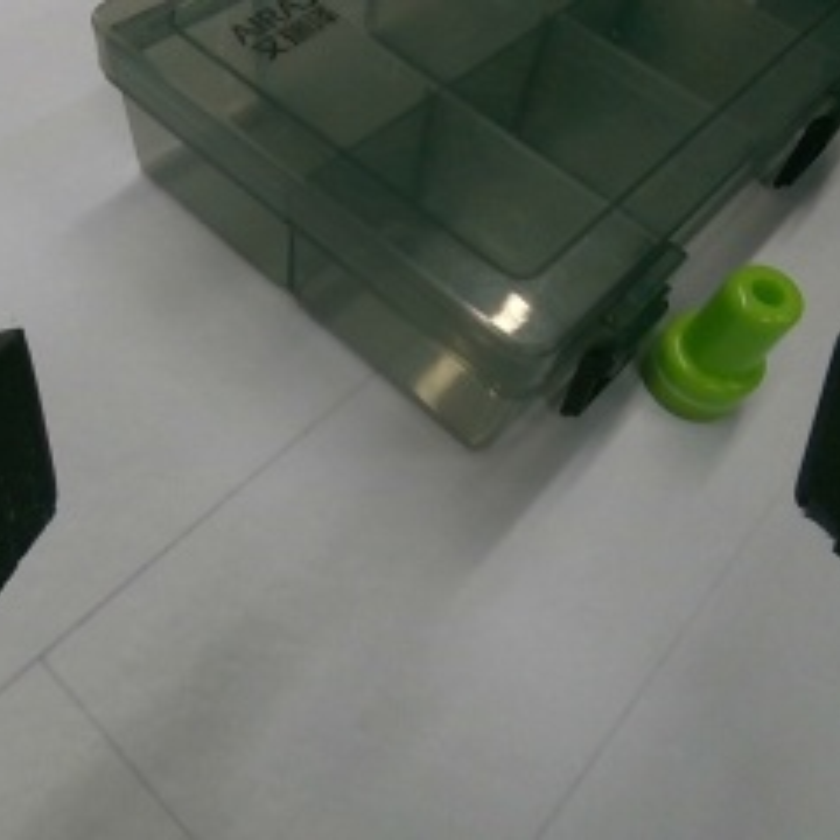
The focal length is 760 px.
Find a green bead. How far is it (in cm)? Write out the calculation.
Location: (705, 358)
Opposite edges: (659, 401), (796, 287)
Apparent size = √((796 - 659)² + (401 - 287)²) = 178 px
Physical size ≈ 4.0 cm
Depth = focal length × physical size / apparent size = 760 × 4.0 / 178 = 17.1 cm
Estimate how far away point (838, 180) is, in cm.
24.6
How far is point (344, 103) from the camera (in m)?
0.17
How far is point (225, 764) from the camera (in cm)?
14.4
